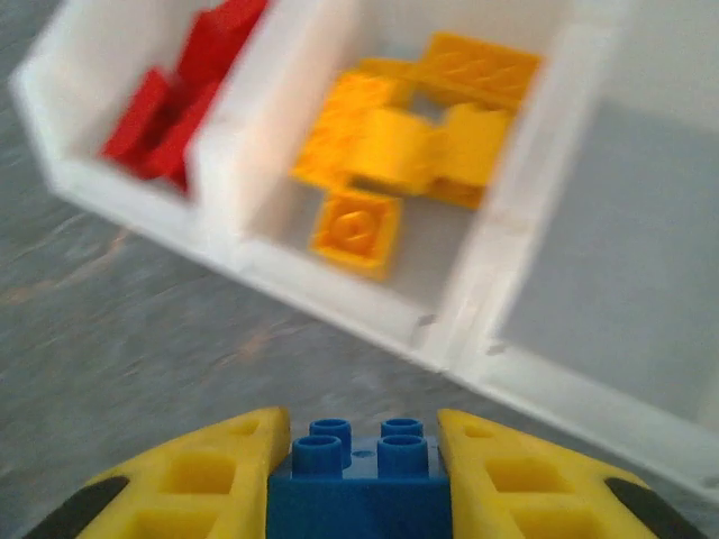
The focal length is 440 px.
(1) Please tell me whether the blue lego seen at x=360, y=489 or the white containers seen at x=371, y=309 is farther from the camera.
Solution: The white containers.
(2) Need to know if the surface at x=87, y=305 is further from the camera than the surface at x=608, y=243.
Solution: Yes.
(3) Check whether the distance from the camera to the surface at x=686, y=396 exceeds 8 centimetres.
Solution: Yes.
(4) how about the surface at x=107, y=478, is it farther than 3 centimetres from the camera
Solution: Yes.
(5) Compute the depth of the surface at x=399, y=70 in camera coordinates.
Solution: Approximately 23.6 centimetres.
